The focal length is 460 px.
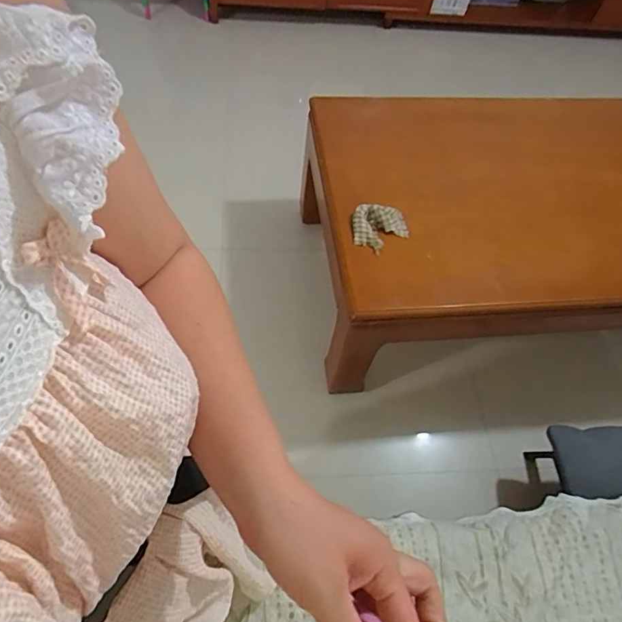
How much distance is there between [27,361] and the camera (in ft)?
0.62

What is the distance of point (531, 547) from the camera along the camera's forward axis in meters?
0.86

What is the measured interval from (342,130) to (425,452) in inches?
40.10

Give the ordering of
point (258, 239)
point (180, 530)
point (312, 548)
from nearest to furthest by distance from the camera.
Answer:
point (312, 548) < point (180, 530) < point (258, 239)

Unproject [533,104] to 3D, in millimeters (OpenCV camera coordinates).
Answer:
(681, -633, 1404)

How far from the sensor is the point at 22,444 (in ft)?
0.62

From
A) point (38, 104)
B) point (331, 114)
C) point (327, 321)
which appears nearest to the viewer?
point (38, 104)

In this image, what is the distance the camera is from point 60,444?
0.20m

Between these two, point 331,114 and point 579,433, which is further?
point 331,114

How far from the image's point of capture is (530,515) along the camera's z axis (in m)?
0.93

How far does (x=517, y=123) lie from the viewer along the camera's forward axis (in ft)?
4.46

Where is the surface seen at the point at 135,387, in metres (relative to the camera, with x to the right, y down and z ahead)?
(-0.088, 0.039, 0.229)

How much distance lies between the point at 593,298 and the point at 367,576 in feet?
3.45

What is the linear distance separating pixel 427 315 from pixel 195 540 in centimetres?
77.8

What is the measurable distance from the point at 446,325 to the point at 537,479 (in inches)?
23.21

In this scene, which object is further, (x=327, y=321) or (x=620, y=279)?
(x=327, y=321)

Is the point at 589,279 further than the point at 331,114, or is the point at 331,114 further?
the point at 331,114

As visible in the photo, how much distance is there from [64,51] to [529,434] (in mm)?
1495

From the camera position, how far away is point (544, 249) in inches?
44.69

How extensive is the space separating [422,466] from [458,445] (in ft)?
0.44

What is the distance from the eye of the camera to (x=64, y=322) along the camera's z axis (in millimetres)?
203

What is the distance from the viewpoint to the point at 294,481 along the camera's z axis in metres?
0.27

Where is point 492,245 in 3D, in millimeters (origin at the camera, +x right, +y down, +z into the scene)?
(451, -164, 1150)
